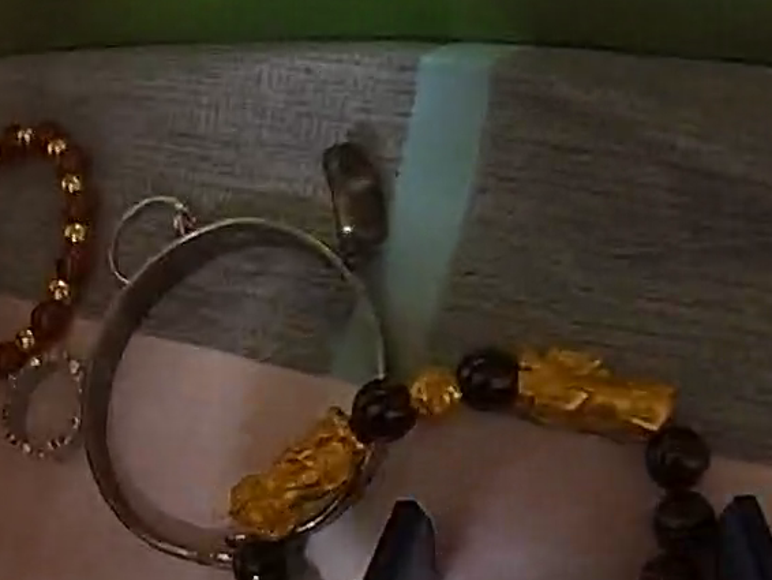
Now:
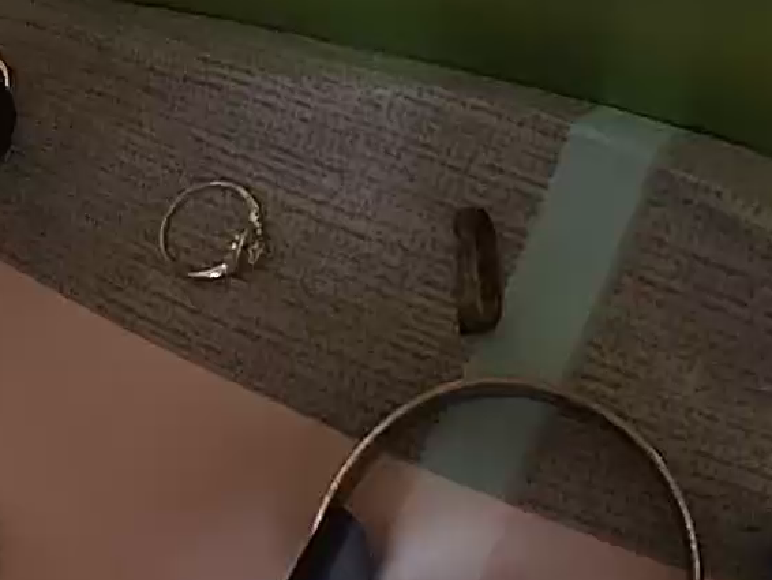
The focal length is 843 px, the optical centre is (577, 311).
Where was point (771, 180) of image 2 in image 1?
[612, 70]
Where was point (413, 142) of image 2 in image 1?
[297, 107]
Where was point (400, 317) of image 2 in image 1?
[300, 253]
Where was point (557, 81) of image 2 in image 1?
[410, 28]
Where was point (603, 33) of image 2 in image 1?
out of view
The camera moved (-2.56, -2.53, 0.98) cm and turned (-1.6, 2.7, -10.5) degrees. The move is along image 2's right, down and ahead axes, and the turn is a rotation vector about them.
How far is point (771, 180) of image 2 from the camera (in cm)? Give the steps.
Match in image 1: (612, 70)
Lens distortion: too large to triangulate
Depth by eye ≈ 14.1 cm
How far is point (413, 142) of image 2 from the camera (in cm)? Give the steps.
Match in image 1: (297, 107)
Lens distortion: too large to triangulate
Depth by eye ≈ 14.3 cm
